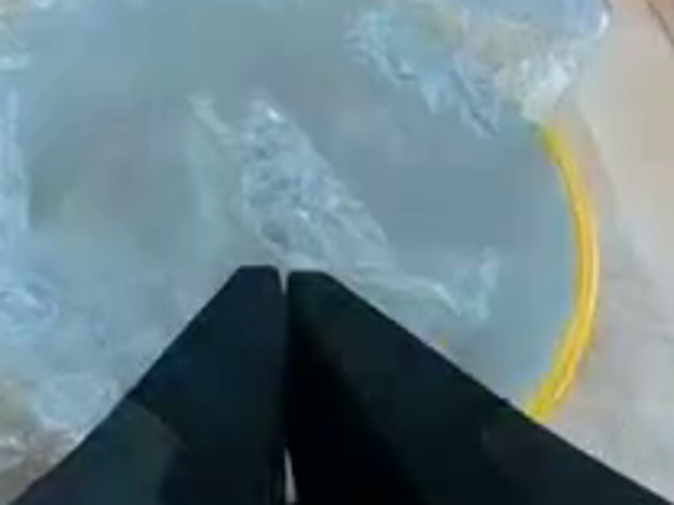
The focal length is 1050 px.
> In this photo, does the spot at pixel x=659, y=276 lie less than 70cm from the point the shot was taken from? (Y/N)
Y.
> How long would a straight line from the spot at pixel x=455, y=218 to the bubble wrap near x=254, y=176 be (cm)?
Just about 2.4cm.
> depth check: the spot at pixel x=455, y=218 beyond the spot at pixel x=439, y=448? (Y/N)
Y.
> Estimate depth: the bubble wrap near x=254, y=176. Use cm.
Around 12.6cm.
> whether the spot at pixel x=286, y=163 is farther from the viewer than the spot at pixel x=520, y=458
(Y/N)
Y.
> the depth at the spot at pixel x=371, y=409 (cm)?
That's 7.7cm.
